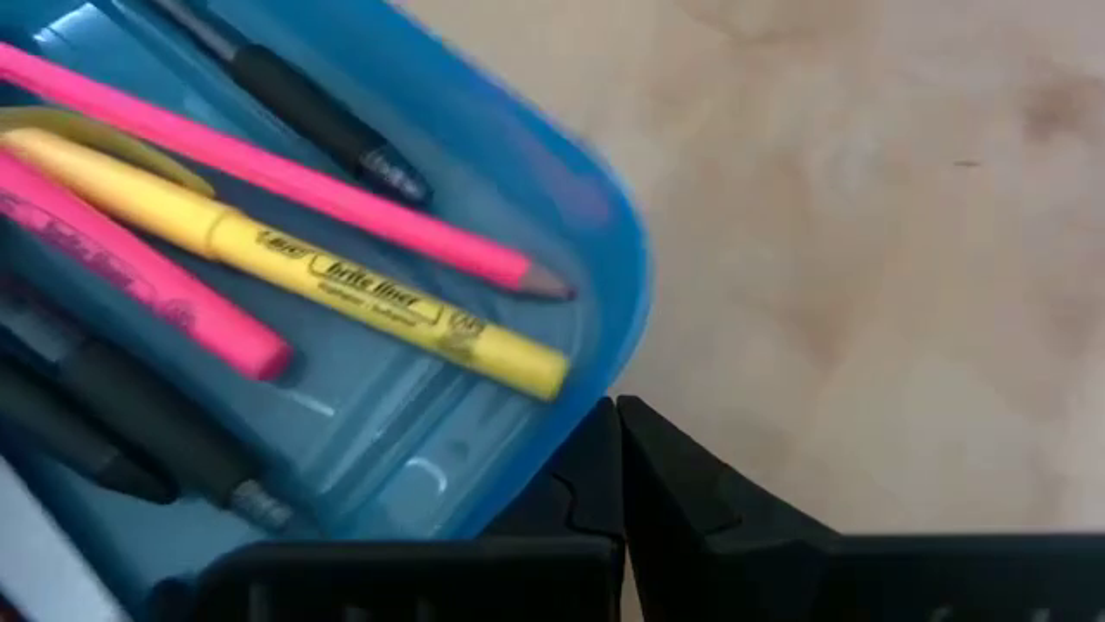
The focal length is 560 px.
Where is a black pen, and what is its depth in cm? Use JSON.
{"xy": [289, 94], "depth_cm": 11.8}
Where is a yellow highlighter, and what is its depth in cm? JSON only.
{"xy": [144, 199], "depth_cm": 10.5}
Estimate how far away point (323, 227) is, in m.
0.12
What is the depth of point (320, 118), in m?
0.12
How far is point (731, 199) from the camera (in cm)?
12.4
